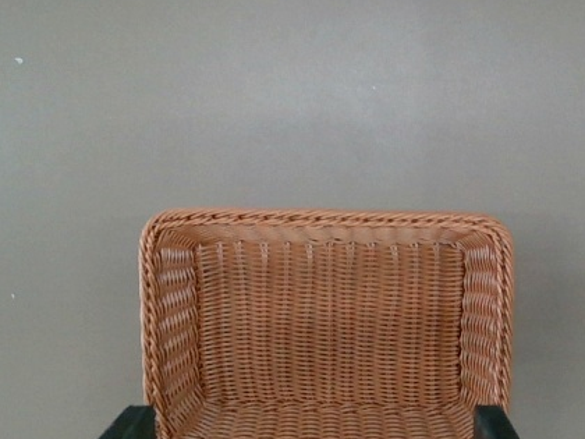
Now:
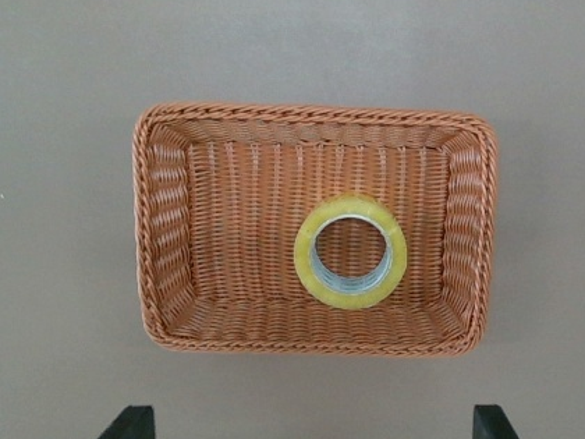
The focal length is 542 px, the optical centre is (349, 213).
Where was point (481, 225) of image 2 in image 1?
[498, 327]
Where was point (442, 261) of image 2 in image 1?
[459, 360]
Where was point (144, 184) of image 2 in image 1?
[150, 290]
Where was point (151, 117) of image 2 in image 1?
[158, 224]
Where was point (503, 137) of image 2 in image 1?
[519, 231]
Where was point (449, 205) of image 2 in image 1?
[465, 303]
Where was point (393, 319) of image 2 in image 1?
[409, 424]
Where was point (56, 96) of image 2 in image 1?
[68, 198]
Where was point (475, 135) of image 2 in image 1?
[489, 236]
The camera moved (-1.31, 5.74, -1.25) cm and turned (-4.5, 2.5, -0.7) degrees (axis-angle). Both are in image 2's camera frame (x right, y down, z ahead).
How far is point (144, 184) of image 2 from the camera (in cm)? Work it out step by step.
Same point in image 1: (150, 290)
Lens distortion: small
Corrected for the turn = (150, 290) rotated by (4.5, -2.5, 0.7) degrees = (124, 245)
Shift in y = 245 - 184 = 61 px
Pixels from centre = 245 - 213 = 32 px
Depth = (focal length * move down - pixels from centre * move ahead) / shift = (542 * 5.74 - 32 * (-1.25)) / 61 = (3111.08 - (-40)) / 61 = 3151.08 / 61 = 51.7 cm
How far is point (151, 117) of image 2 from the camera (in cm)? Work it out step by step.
Same point in image 1: (158, 224)
Lens distortion: small
Corrected for the turn = (158, 224) rotated by (4.5, -2.5, 0.7) degrees = (131, 179)
Shift in y = 179 - 117 = 62 px
Pixels from centre = 179 - 213 = -34 px
Depth = (focal length * move down - pixels from centre * move ahead) / shift = (542 * 5.74 - (-34) * (-1.25)) / 62 = (3111.08 - 42.5) / 62 = 3068.58 / 62 = 49.5 cm
